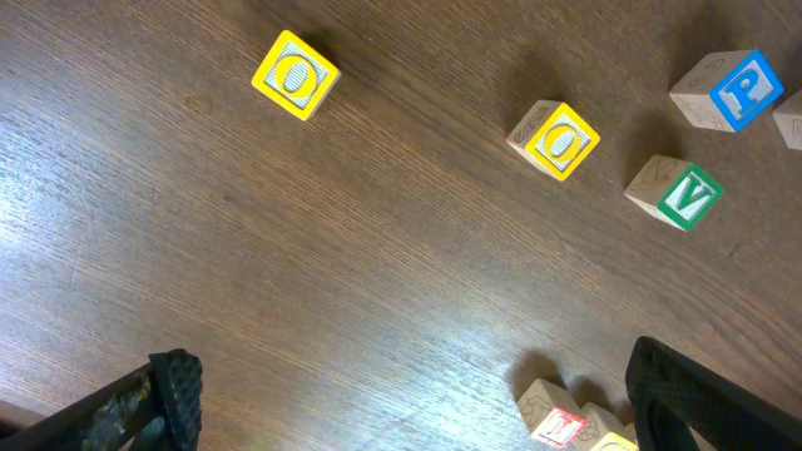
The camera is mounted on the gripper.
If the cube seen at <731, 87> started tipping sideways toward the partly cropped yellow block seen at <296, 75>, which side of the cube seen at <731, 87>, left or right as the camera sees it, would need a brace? Left.
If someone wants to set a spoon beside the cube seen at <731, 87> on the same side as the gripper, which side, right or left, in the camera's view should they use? Left.
